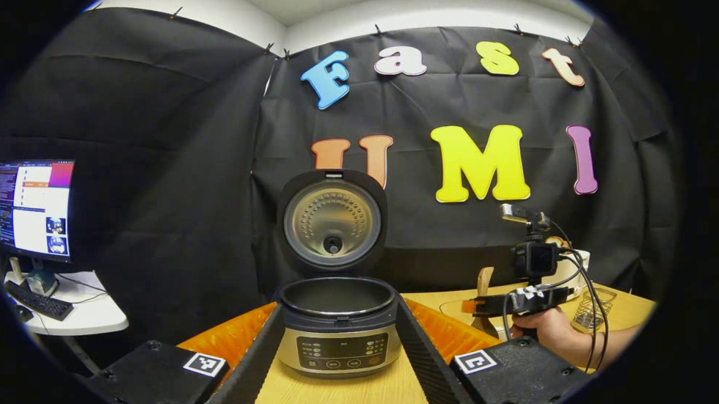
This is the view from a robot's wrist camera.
(1) Which would the camera see as farther away: the spot at (446, 67) or the rice cooker at (337, 330)?
Solution: spot at (446, 67)
(2) I'd like the distance from the camera to the spot at (221, 193). In inches, please. Leave out the unit.
Solution: 31.5
(3) I'd like the distance from the camera to the spot at (499, 68). In inches, please. Leave out the unit.
Solution: 26.0
(4) how far the spot at (187, 143) from the rice cooker at (337, 330)
In inches, please. Leave out the unit.
Solution: 33.8
